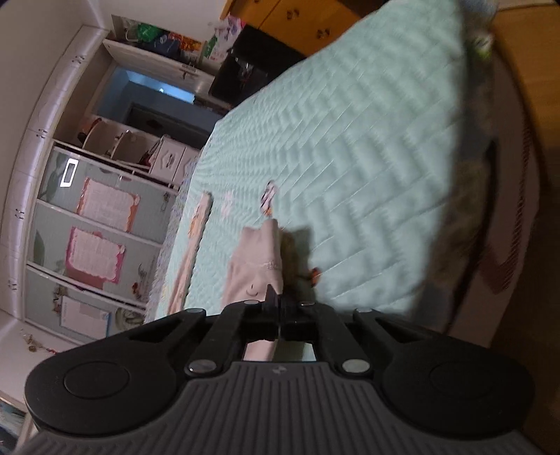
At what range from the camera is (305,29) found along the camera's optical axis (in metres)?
0.805

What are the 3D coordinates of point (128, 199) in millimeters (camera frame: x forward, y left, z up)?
(2183, 1487, 296)

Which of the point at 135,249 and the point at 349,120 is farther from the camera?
the point at 135,249

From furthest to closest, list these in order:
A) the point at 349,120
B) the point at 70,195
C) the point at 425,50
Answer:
the point at 70,195 > the point at 349,120 > the point at 425,50

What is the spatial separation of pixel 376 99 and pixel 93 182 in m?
2.686

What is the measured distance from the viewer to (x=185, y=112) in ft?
9.615

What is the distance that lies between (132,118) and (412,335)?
134.21 inches

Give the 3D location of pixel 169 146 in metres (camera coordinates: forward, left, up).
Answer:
(2.230, 1.082, 0.794)

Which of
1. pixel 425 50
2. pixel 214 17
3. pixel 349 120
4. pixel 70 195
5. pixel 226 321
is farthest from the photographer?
pixel 70 195

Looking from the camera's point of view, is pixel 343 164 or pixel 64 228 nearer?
pixel 343 164

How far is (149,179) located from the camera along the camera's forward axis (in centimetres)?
224.0

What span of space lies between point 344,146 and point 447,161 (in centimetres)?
6.6

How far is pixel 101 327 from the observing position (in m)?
2.190

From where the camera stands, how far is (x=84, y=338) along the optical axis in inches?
82.80

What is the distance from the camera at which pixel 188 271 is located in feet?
1.423

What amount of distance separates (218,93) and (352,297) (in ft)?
5.524

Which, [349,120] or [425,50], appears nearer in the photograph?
[425,50]

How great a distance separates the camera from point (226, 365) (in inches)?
2.19

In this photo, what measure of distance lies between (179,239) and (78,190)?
2.073m

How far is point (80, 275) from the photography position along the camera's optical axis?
2.048 metres

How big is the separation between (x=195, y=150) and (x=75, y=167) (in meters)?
1.264

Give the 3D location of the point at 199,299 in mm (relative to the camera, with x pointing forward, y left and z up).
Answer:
(339, 115, -96)

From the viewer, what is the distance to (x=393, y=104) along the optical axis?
0.112 m
